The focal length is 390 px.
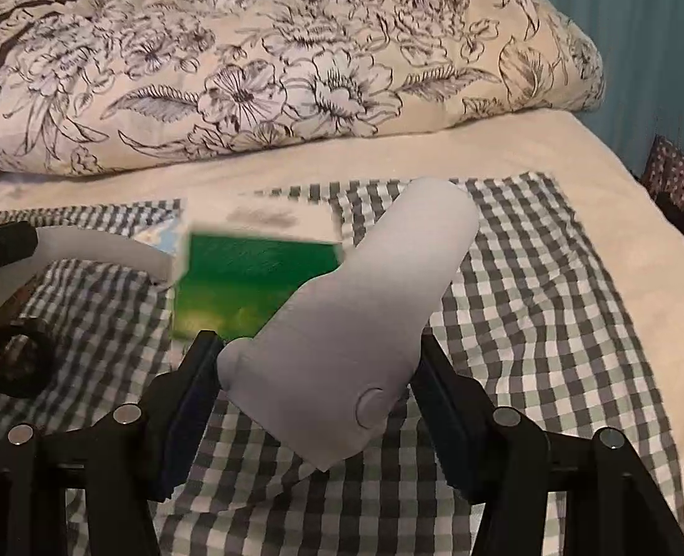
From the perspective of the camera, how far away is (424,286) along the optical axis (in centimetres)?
11.1

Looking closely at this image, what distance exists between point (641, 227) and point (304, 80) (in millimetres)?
393

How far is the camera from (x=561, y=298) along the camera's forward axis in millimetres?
236

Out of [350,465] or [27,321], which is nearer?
[350,465]

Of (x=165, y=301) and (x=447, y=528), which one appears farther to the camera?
(x=165, y=301)

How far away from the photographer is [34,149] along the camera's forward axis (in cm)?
39.4

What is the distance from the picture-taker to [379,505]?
174 mm

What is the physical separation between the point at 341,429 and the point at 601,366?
0.653ft

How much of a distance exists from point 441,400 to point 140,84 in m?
0.48

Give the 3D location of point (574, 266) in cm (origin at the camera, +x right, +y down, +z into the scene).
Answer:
(17.2, -0.4, 24.9)

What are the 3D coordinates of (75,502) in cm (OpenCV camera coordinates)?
(-15.8, 14.4, 16.5)

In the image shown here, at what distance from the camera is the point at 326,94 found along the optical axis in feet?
1.32

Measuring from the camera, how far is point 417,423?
20.5 cm

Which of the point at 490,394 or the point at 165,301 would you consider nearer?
the point at 490,394

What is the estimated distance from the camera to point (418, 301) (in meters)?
0.11

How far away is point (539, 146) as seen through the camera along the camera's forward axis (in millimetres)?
409

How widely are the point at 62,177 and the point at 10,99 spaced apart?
15.8cm
